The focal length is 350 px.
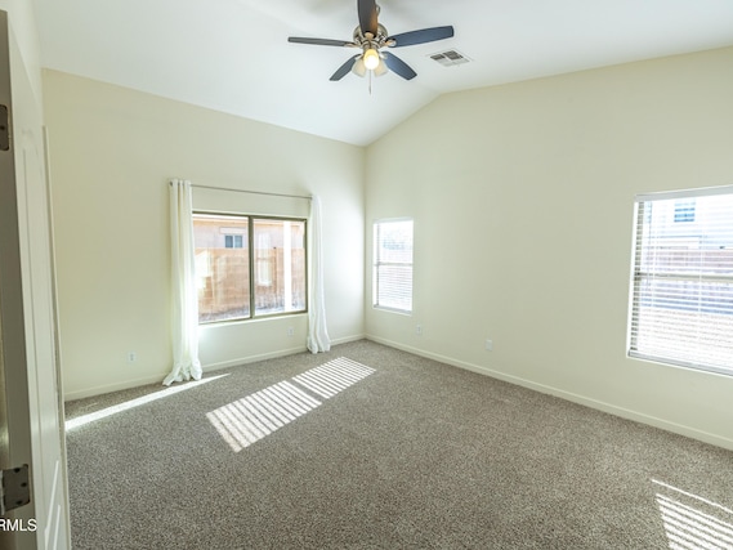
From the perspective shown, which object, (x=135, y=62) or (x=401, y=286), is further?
(x=401, y=286)

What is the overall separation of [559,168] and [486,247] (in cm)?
112

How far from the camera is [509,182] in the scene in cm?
399

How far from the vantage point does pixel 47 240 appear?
1370 mm

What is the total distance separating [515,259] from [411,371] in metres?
1.83

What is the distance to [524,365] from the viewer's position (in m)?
3.98

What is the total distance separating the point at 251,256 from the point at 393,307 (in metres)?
2.27

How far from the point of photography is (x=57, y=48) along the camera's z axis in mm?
2978

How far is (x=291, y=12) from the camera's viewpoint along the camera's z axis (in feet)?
9.68

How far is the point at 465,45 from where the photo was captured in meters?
3.21

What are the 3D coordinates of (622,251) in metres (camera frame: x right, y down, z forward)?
(2.32, -0.21, 3.26)

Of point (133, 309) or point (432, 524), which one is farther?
point (133, 309)

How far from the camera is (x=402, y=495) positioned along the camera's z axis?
7.33 feet

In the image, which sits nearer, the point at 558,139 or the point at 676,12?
the point at 676,12

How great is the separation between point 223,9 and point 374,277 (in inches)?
152

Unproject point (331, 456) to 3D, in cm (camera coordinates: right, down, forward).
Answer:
(-26, 136, 264)

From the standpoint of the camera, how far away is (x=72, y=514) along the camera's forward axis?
6.63 ft

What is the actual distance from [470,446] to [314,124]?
4237 mm

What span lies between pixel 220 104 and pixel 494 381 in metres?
4.54

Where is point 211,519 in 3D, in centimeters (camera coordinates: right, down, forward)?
(-89, 141, 201)

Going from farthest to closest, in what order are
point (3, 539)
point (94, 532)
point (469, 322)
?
1. point (469, 322)
2. point (94, 532)
3. point (3, 539)

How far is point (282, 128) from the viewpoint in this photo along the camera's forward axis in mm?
4728

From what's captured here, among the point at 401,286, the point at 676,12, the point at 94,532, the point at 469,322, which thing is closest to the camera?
the point at 94,532
